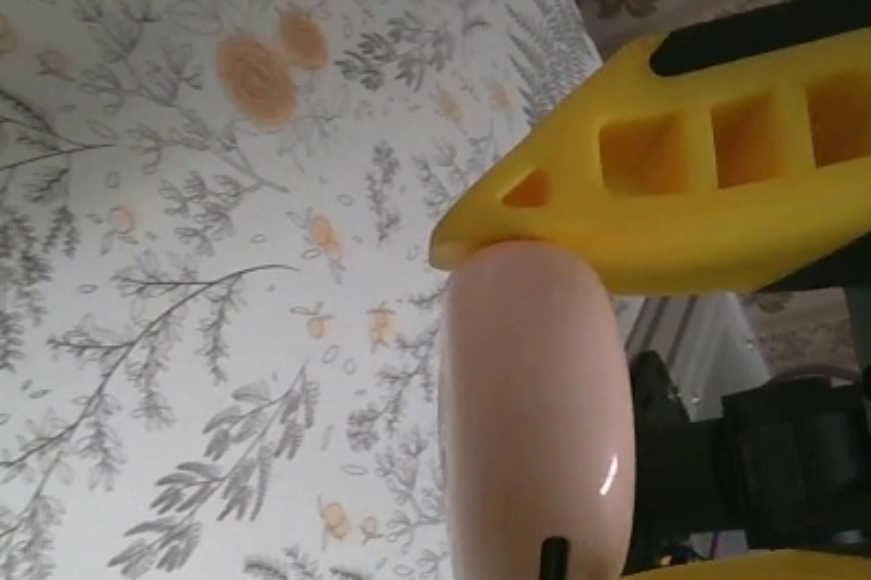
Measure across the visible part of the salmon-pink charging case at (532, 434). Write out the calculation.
Real size: about 2.1 cm
Opposite edges: (440, 434), (633, 434)
Size in the image = 633 - 440 = 193 px
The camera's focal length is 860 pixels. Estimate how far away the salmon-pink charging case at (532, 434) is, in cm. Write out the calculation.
Depth = focal length * real size / size in the image = 860 * 2.1 / 193 = 9.4 cm
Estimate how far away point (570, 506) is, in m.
0.090
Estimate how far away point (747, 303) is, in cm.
75.1
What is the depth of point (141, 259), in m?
0.284
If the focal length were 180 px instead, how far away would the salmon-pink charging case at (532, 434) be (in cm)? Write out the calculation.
Depth = focal length * real size / size in the image = 180 * 2.1 / 193 = 2.0 cm
